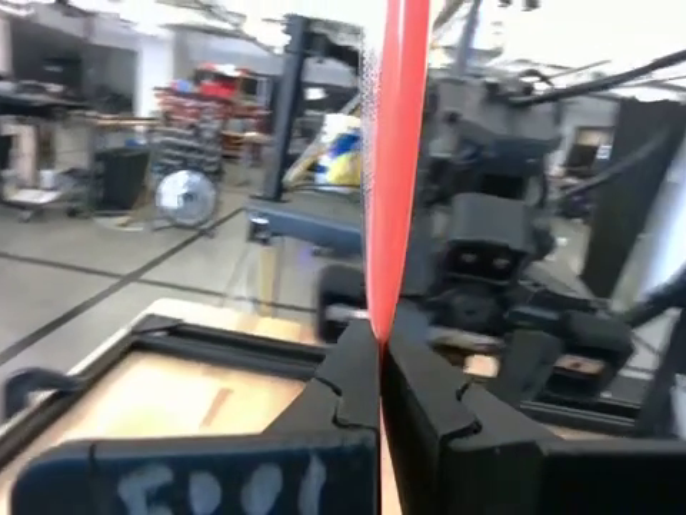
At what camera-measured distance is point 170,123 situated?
4157 mm

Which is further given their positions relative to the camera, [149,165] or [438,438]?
[149,165]

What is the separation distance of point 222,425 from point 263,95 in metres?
4.253

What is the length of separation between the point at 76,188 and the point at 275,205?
377.1 centimetres

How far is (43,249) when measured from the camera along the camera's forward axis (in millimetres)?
3150

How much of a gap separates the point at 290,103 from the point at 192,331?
1.827ft

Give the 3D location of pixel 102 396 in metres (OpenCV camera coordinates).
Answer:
(-0.281, 0.162, 0.533)

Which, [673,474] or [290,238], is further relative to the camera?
[290,238]

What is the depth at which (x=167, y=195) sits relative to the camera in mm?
3812

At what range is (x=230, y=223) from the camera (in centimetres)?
456.7

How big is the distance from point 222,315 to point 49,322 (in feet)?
6.546

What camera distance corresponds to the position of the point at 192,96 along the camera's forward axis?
413.9 cm

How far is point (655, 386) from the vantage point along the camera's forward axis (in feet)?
1.953

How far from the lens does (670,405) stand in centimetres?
58.8

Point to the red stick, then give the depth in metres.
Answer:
[379,309], 0.096 metres

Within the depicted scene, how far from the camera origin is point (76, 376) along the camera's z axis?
525mm

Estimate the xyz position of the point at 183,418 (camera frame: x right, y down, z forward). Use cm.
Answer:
(-18.1, 18.2, 52.0)

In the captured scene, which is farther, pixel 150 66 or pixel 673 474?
pixel 150 66
